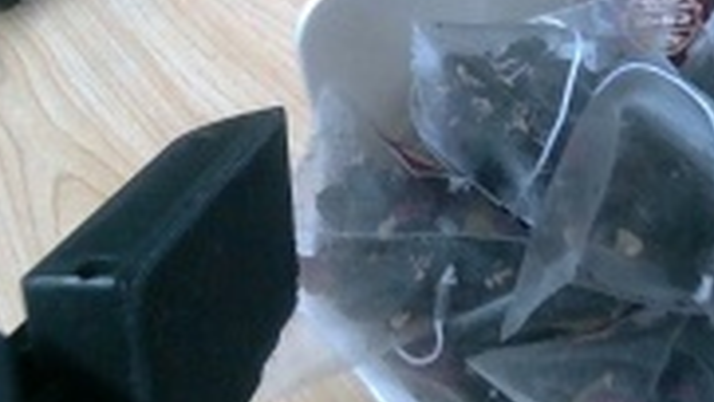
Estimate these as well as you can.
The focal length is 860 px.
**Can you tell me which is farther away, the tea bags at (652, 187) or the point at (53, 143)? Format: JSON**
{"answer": "point at (53, 143)"}

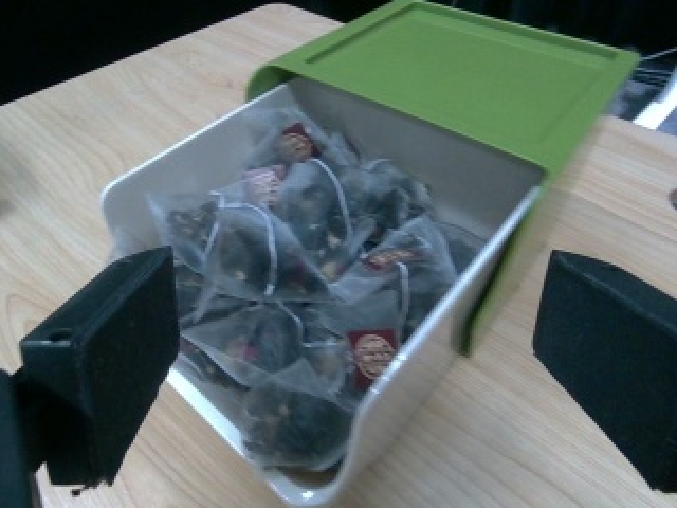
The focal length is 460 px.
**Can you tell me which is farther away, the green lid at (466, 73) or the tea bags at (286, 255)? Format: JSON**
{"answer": "green lid"}

